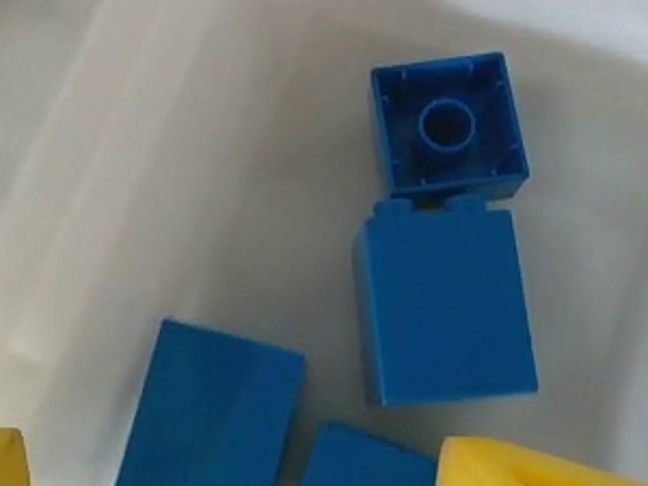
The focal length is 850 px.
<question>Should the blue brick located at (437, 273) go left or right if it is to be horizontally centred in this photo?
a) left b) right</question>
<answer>a) left</answer>
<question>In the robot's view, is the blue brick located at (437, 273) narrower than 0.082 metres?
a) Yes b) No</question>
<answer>a) Yes</answer>
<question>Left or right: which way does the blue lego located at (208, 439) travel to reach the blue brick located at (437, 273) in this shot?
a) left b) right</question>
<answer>b) right</answer>
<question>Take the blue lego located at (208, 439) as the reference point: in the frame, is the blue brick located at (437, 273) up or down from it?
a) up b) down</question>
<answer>a) up</answer>
